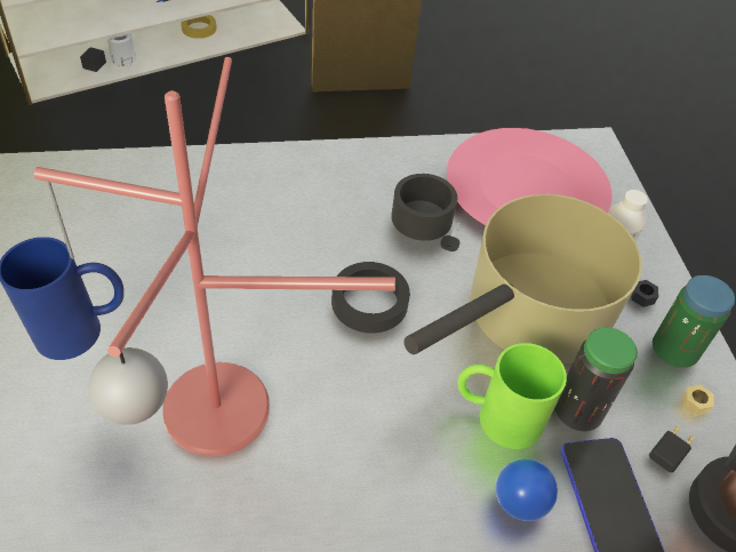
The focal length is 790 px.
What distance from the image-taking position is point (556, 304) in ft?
3.563

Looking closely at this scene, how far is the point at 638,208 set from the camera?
107.6 cm

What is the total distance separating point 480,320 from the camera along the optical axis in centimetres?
104.9

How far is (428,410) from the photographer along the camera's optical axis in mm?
966

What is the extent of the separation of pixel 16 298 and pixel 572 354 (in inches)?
25.84

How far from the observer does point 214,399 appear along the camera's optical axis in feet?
3.005

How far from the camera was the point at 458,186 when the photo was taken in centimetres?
121.3

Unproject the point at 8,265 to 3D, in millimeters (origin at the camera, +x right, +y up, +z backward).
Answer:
(-350, 10, -763)

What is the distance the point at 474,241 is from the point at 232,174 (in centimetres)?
38.5

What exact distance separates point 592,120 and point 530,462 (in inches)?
69.60

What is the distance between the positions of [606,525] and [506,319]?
0.870 feet

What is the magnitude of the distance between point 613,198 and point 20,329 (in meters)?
0.881

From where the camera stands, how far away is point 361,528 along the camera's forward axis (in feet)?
2.832

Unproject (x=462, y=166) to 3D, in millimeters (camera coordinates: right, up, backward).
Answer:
(148, 173, -1247)

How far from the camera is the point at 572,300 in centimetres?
109.3

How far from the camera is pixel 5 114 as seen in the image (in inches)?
88.47

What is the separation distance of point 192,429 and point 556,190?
0.670 m

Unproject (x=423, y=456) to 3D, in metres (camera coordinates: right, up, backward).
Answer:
(0.065, -0.211, -0.925)
